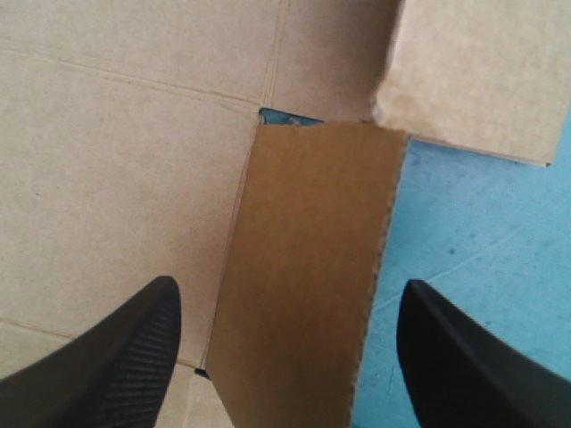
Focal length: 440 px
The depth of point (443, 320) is 9.5 centimeters.
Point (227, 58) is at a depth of 16.1 centimeters.
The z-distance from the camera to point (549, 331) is 16.9 centimeters.
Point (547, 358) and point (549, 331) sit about 1.1 centimeters from each other.
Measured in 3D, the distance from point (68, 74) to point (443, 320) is 15.1 centimeters.
